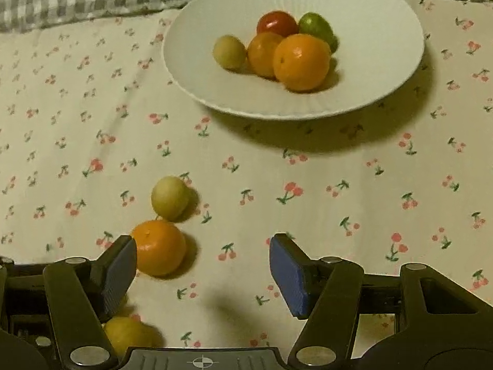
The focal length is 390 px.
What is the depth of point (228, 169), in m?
0.26
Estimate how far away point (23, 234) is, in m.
0.27
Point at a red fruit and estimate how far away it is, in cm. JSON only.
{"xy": [279, 22], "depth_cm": 30.7}
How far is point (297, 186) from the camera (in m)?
0.24
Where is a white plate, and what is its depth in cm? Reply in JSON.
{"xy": [379, 34], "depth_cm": 28.5}
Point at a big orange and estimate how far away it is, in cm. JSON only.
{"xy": [161, 244], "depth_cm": 21.4}
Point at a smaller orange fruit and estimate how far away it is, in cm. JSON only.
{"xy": [302, 57], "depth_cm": 25.3}
